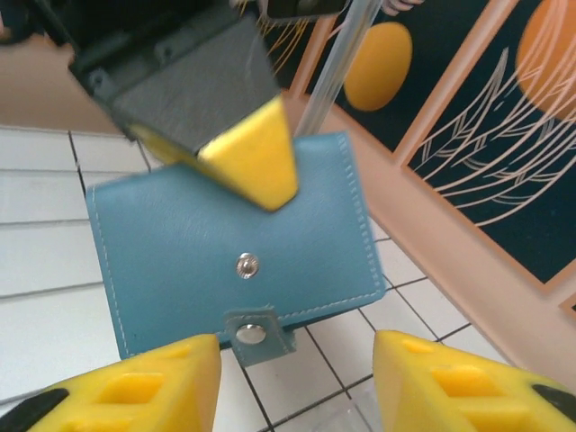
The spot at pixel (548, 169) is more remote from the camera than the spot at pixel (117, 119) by 0.395 metres.
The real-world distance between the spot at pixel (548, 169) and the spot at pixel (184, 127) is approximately 0.584 metres.
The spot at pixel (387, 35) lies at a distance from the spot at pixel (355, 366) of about 0.642 metres.
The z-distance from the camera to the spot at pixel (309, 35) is 0.735 metres.
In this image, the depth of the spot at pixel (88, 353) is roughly 0.317 metres.
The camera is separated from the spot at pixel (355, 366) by 0.420 metres.
